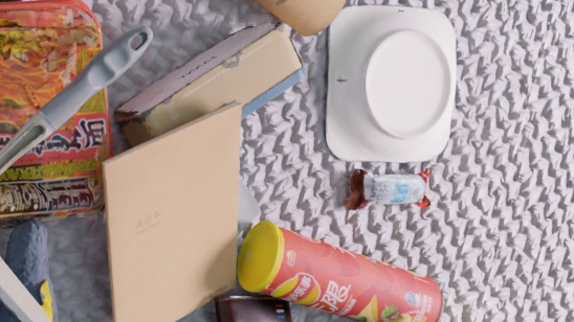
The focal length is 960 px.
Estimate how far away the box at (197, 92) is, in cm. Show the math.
Opposite edges: (127, 142), (292, 41)
Real size ~ 17.8 cm
Apparent size = sqrt((292 - 127)**2 + (142 - 41)**2) = 193 px
Distance from the camera = focal length * real size / apparent size = 960 * 17.8 / 193 = 88.5 cm
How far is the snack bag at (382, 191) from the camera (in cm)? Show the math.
Opposite edges: (349, 189), (427, 188)
Real size ~ 8.3 cm
Apparent size = sqrt((427 - 349)**2 + (189 - 188)**2) = 78 px
Distance from the camera = focal length * real size / apparent size = 960 * 8.3 / 78 = 102.2 cm
